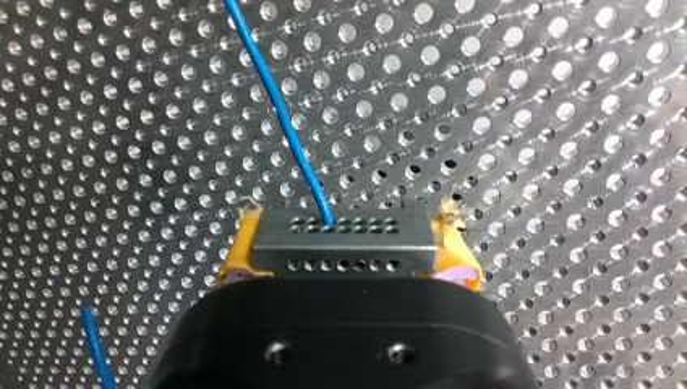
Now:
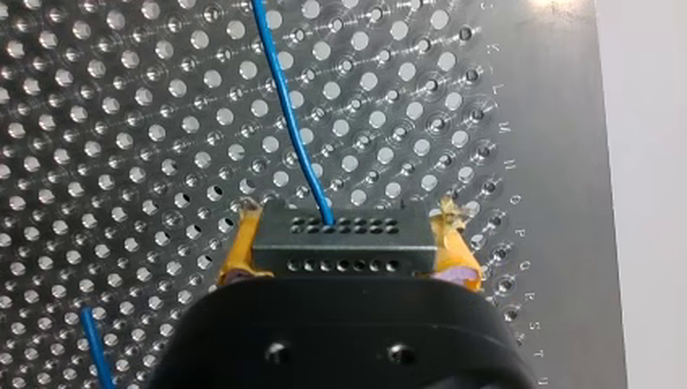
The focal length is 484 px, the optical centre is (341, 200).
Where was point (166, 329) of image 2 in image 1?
[581, 316]
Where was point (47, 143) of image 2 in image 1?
[509, 103]
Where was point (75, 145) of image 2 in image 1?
[545, 107]
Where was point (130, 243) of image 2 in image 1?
[571, 221]
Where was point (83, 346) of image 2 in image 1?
hidden
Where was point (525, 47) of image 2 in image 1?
out of view
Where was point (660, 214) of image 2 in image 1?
out of view
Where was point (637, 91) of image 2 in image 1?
out of view
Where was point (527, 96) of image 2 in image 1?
out of view
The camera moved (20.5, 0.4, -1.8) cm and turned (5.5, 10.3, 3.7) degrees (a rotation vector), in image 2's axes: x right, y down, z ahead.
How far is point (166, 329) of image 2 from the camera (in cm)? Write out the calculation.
Match in image 1: (581, 316)
Lens distortion: small
Without the rotation = (581, 316) rotated by (-5.5, -10.3, -3.7) degrees = (493, 344)
Shift in x = 493 − 166 = 327 px
Pixels from centre = 493 − 341 = 152 px
Depth = (focal length × move right − pixels from centre × move ahead) ÷ shift = (484 × 20.5 − 152 × (-1.8)) ÷ 327 = (9922 − (-273.6)) ÷ 327 = 10195.6 ÷ 327 = 31.2 cm
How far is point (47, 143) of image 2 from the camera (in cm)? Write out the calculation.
Match in image 1: (509, 103)
Lens distortion: small
Without the rotation = (509, 103) rotated by (-5.5, -10.3, -3.7) degrees = (410, 146)
Shift in x = 410 − 47 = 363 px
Pixels from centre = 410 − 341 = 69 px
Depth = (focal length × move right − pixels from centre × move ahead) ÷ shift = (484 × 20.5 − 69 × (-1.8)) ÷ 363 = (9922 − (-124.2)) ÷ 363 = 10046.2 ÷ 363 = 27.7 cm
